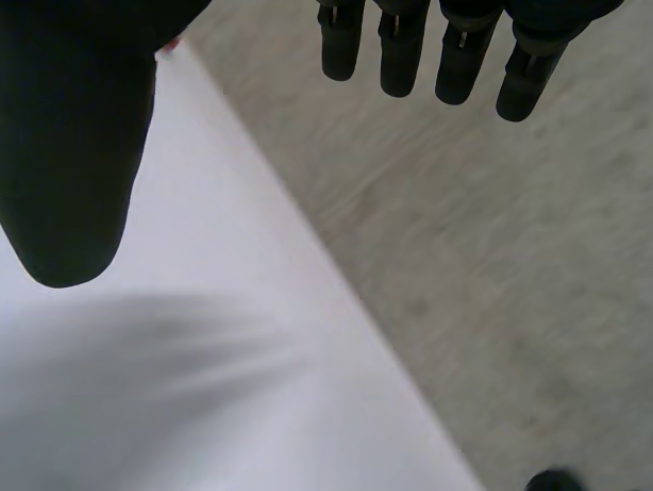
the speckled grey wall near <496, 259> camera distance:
23.2 inches
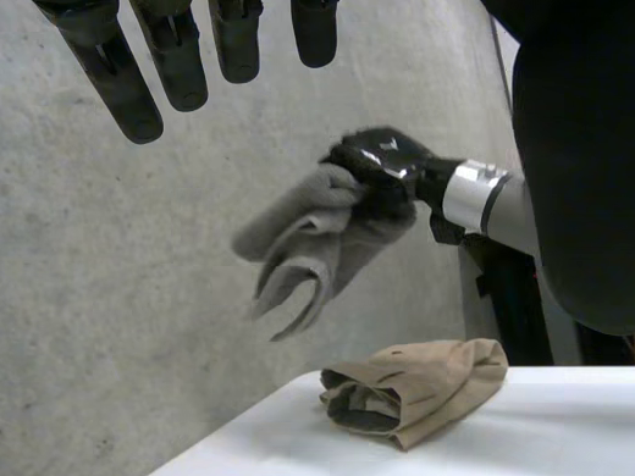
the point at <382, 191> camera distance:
19.2 inches
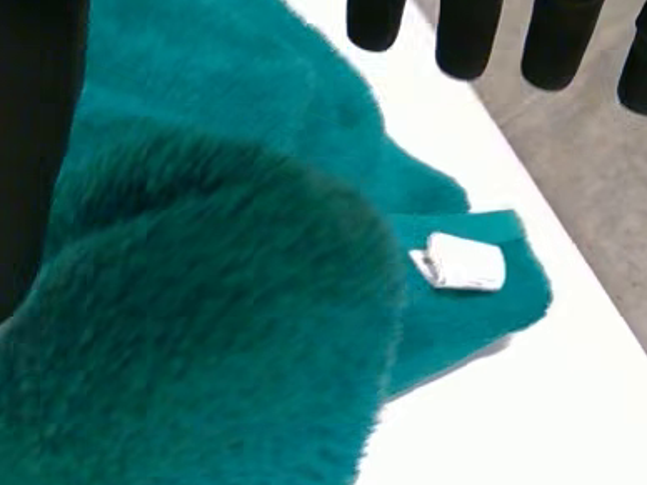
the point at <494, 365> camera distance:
13.2 inches
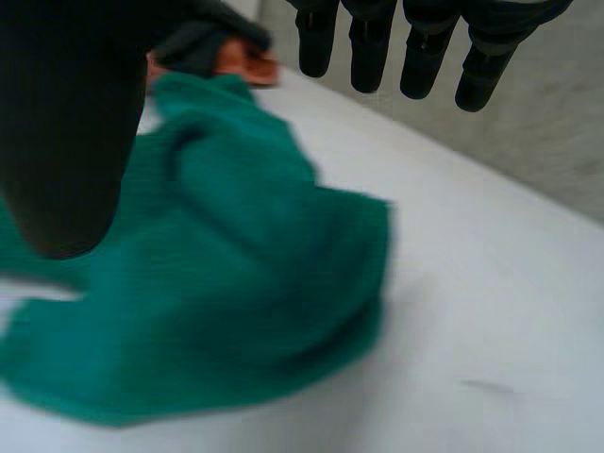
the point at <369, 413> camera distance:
7.9 inches
